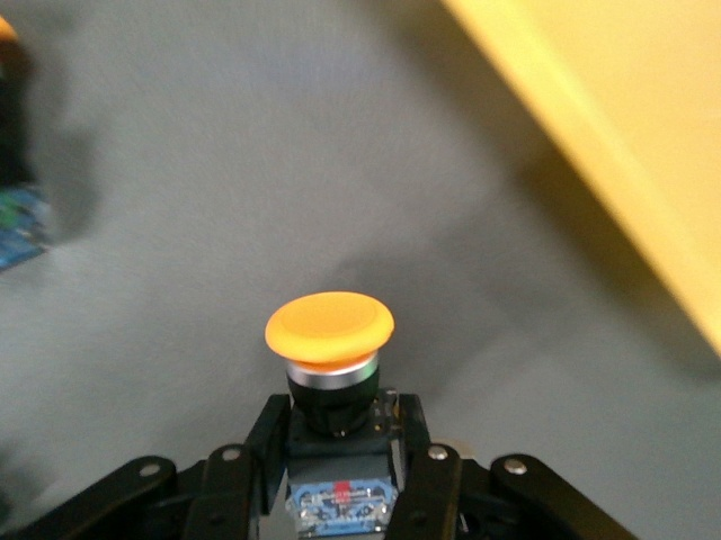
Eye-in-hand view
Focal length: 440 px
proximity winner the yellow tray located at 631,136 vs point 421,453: point 421,453
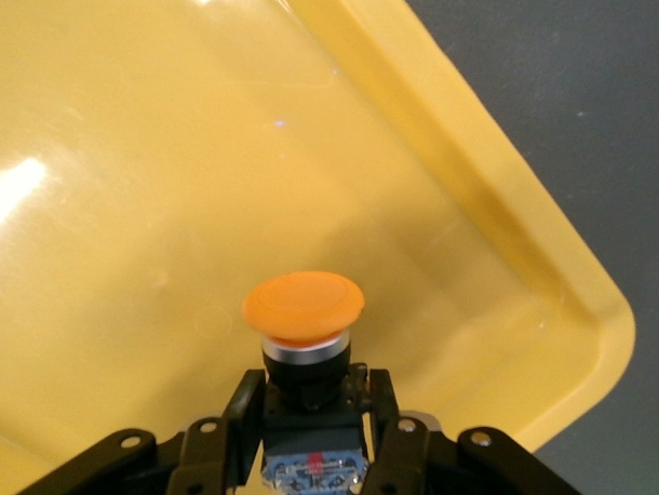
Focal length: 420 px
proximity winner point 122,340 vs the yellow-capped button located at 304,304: yellow-capped button located at 304,304
